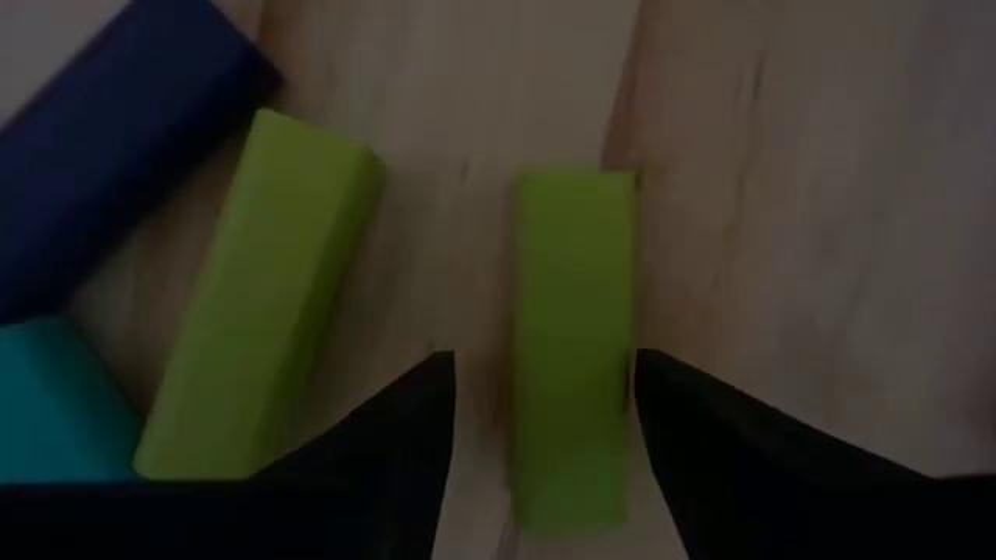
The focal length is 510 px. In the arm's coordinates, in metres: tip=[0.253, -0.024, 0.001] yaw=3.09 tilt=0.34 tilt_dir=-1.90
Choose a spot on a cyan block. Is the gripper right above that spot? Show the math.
Cyan block: pixel (45, 406)
Going straight down, the gripper lands at: (547, 372)
Offset right in the image ≈ -0.099 m
Offset up in the image ≈ -0.004 m
Image right, in the arm's axes = (cos(yaw), sin(yaw)) = (cos(3.09), sin(3.09)) = (-0.999, 0.052)
Image up, in the arm's axes = (-sin(yaw), cos(yaw)) = (-0.052, -0.999)
Move = offset right × image right + offset up × image up = -0.099 × (-0.999, 0.052) + (-0.004) × (-0.052, -0.999) = (0.099, -0.001) m
Target = tip + move = (0.253, -0.024) + (0.099, -0.001) = (0.352, -0.025) m
Distance to move = √(0.099² + (-0.001)²) = 0.099 m
Lined up (within 0.02 m)? 0.099 ≥ 0.02, so no
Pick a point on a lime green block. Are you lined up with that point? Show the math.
Lime green block: pixel (575, 311)
Going straight down, the gripper lands at: (547, 372)
Offset right in the image ≈ 0.003 m
Offset up in the image ≈ 0.014 m
Image right, in the arm's axes = (cos(yaw), sin(yaw)) = (cos(3.09), sin(3.09)) = (-0.999, 0.052)
Image up, in the arm's axes = (-sin(yaw), cos(yaw)) = (-0.052, -0.999)
Move = offset right × image right + offset up × image up = 0.003 × (-0.999, 0.052) + 0.014 × (-0.052, -0.999) = (-0.004, -0.014) m
Target = tip + move = (0.253, -0.024) + (-0.004, -0.014) = (0.249, -0.038) m
Distance to move = √((-0.004)² + (-0.014)²) = 0.015 m
Lined up (within 0.02 m)? 0.015 < 0.02, so yes
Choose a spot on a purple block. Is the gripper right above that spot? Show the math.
Purple block: pixel (108, 140)
Going straight down, the gripper lands at: (547, 372)
Offset right in the image ≈ -0.086 m
Offset up in the image ≈ 0.047 m
Image right, in the arm's axes = (cos(yaw), sin(yaw)) = (cos(3.09), sin(3.09)) = (-0.999, 0.052)
Image up, in the arm's axes = (-sin(yaw), cos(yaw)) = (-0.052, -0.999)
Move = offset right × image right + offset up × image up = -0.086 × (-0.999, 0.052) + 0.047 × (-0.052, -0.999) = (0.083, -0.051) m
Target = tip + move = (0.253, -0.024) + (0.083, -0.051) = (0.336, -0.075) m
Distance to move = √(0.083² + (-0.051)²) = 0.097 m
Lined up (within 0.02 m)? 0.097 ≥ 0.02, so no
